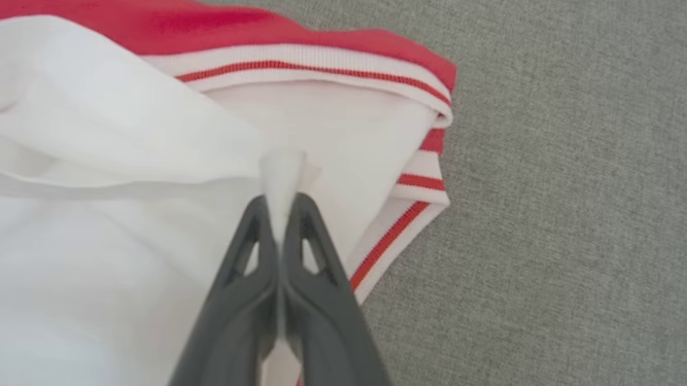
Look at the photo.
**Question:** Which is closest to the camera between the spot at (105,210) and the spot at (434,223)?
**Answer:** spot at (105,210)

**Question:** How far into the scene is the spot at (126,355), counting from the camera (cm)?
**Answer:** 14.3

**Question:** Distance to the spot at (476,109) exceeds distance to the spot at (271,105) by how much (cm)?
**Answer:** 2.6

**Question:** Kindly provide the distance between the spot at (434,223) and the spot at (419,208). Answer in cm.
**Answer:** 1.0

